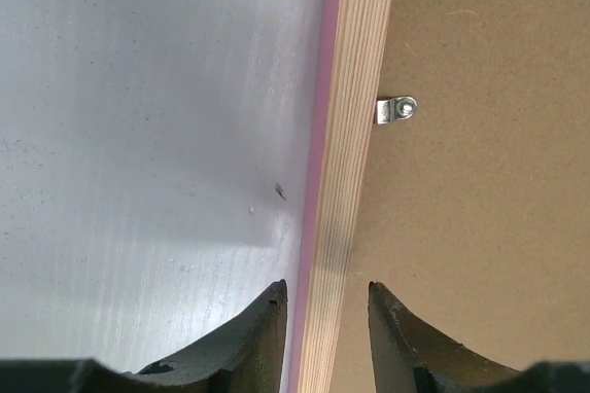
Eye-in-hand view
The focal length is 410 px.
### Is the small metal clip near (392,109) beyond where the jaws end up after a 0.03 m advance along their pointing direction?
Yes

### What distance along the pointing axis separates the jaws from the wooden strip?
Around 0.052 m

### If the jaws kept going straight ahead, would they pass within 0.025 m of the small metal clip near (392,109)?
No

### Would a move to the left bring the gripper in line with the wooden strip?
No

